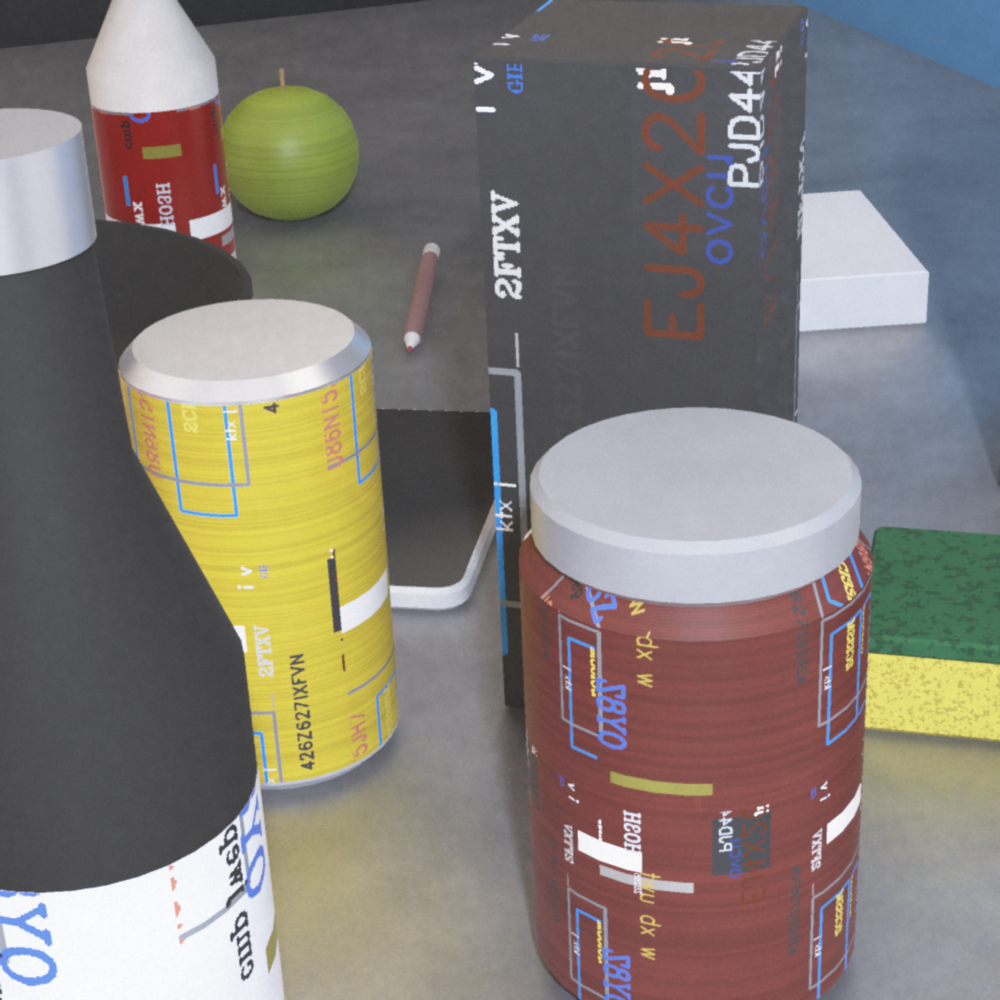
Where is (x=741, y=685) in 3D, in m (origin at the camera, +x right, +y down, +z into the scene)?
(0.049, 0.038, 0.400)

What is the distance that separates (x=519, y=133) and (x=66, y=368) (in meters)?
0.224

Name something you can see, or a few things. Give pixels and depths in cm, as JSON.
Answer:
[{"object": "can", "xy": [279, 514], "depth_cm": 50.2}]

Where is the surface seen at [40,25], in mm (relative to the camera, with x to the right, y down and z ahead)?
(-321, -332, 1378)

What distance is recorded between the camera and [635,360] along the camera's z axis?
1.688 ft

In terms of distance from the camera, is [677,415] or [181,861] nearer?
[181,861]

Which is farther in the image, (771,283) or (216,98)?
(216,98)

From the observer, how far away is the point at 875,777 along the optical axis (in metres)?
0.536

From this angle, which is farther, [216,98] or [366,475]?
[216,98]

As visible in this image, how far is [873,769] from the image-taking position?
0.539 meters

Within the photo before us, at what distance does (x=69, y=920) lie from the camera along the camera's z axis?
1.046 feet

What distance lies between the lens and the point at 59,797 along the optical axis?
1.013 feet

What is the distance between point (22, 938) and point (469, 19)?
115.3 cm

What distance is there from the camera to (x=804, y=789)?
418 mm

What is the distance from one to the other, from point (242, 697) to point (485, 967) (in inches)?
6.51

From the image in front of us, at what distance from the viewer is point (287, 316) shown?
528 millimetres

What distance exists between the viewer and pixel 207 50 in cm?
87.2

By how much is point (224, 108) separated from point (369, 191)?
0.208m
